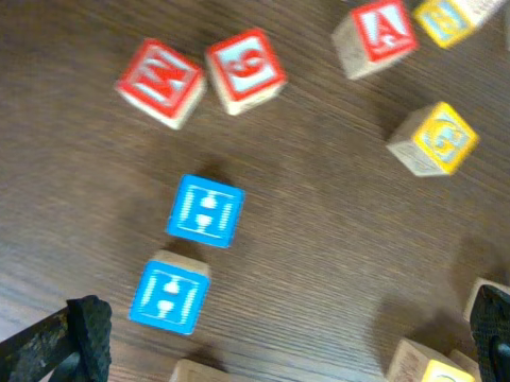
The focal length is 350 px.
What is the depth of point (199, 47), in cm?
19.8
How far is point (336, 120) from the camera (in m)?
0.214
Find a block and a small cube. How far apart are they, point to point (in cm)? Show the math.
Block: at (163, 83), depth ~ 16.5 cm
Small cube: at (171, 291), depth ~ 16.6 cm
Gap in the image plane ~ 10.0 cm
Depth gap = 16.6 - 16.5 = 0.1 cm
Straight-line distance = sqrt(gap in the image plane**2 + depth gap**2) = sqrt(10.0**2 + 0.1**2) = 10.0 cm
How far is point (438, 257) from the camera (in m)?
0.227
